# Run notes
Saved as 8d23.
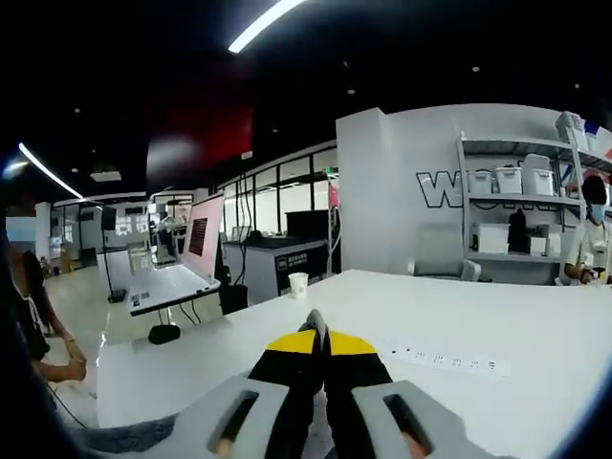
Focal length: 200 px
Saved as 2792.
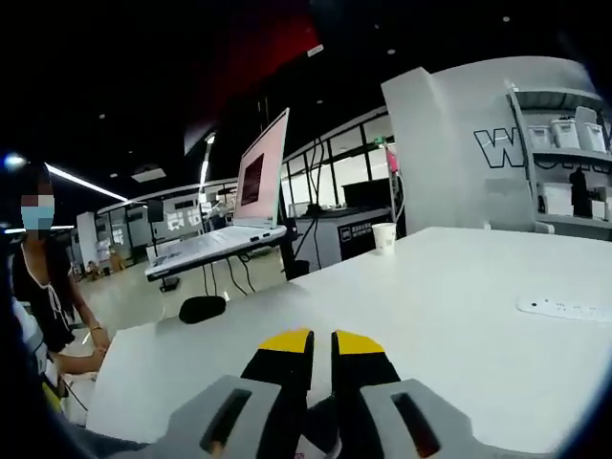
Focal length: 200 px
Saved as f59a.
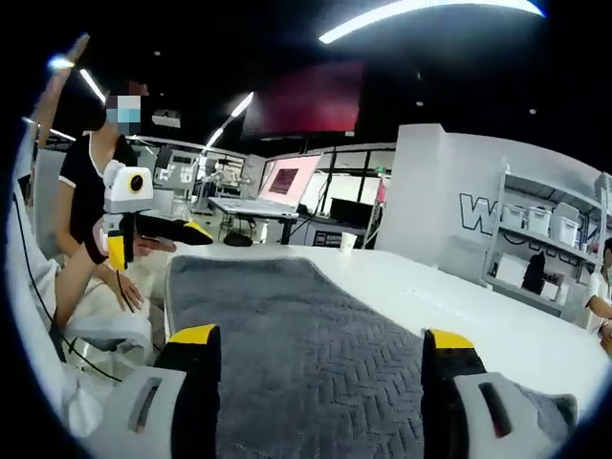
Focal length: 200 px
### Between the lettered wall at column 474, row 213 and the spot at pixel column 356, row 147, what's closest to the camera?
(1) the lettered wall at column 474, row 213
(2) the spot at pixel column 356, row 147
1

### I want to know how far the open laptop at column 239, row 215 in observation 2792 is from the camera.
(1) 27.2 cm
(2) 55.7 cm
2

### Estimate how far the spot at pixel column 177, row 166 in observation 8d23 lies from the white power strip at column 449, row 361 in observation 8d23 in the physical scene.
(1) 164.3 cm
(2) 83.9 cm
2

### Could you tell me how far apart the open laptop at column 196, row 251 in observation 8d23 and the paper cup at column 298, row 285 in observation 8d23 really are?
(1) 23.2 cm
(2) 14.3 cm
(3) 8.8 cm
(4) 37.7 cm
4

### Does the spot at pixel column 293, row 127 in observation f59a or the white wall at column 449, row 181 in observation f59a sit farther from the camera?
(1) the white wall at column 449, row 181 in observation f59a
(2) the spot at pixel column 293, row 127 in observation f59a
1

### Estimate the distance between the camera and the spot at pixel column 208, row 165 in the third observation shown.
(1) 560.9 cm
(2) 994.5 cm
1

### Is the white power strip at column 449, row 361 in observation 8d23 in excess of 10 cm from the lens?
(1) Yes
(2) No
1

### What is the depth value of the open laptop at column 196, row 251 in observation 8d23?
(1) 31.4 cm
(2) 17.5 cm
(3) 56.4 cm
3

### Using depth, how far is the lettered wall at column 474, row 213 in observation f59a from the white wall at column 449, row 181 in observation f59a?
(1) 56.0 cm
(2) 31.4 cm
1

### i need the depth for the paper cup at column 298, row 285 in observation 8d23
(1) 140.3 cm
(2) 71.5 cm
2

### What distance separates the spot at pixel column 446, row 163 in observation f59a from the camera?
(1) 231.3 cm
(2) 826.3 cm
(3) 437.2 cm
1

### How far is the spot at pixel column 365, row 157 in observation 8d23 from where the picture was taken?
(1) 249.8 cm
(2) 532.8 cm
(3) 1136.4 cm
1

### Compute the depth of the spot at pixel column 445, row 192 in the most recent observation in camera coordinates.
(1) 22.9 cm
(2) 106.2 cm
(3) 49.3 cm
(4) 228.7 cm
4

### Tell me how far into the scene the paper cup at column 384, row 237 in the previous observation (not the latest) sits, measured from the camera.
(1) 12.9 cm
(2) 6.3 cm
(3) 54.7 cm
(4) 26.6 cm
3

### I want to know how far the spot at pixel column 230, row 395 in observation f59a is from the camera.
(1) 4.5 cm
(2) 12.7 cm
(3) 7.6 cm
2

